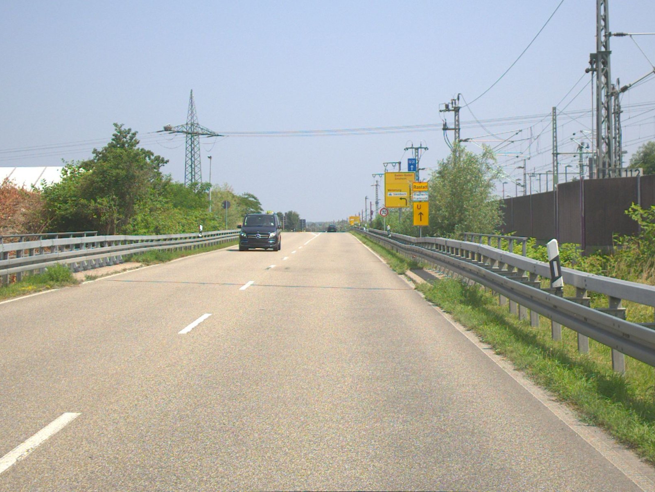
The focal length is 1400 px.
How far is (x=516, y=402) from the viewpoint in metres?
12.1

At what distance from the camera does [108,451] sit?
942 cm

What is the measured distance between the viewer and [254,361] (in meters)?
15.5

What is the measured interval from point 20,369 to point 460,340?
631 centimetres

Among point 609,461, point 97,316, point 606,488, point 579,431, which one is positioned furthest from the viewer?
point 97,316

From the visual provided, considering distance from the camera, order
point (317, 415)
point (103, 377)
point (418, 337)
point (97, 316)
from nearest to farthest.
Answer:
point (317, 415), point (103, 377), point (418, 337), point (97, 316)

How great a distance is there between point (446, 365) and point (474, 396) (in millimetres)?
2737

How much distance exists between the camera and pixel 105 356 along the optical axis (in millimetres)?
15956

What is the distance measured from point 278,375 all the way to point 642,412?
452 cm

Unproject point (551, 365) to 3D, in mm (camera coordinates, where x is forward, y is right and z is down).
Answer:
(14175, 2270, 1200)

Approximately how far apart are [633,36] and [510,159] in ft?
55.7

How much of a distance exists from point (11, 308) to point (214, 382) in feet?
36.3

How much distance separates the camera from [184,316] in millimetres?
22451

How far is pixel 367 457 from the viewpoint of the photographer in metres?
9.21

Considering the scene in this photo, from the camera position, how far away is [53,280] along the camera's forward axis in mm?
30477

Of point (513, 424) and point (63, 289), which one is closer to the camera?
point (513, 424)

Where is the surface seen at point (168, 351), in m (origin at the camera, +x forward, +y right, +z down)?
(16.47, -1.86, 1.22)

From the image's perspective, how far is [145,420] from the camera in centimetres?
1102

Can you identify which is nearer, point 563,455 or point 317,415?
point 563,455

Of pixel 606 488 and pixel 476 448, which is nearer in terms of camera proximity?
pixel 606 488

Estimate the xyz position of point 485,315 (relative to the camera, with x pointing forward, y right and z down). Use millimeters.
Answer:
(20772, 2340, 1029)

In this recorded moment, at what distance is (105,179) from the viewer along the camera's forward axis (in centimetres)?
5265

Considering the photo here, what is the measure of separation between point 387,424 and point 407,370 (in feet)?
13.3
